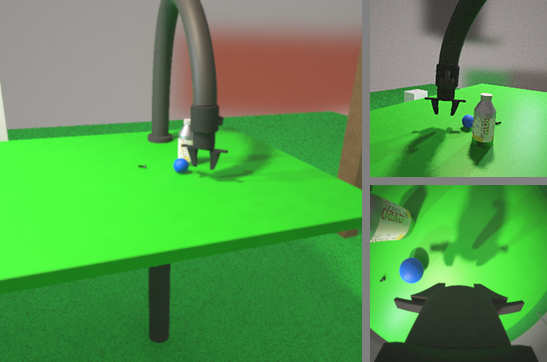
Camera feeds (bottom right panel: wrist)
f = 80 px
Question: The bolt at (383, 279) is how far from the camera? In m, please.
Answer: 0.140 metres.

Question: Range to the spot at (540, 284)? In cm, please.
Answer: 16.6 centimetres.

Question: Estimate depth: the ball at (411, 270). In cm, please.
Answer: 10.3 centimetres.

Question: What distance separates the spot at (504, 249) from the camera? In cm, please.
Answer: 13.2 centimetres.

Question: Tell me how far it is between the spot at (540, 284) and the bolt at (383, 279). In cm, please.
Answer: 43.7 centimetres.

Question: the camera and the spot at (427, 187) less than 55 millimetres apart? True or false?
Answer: False.

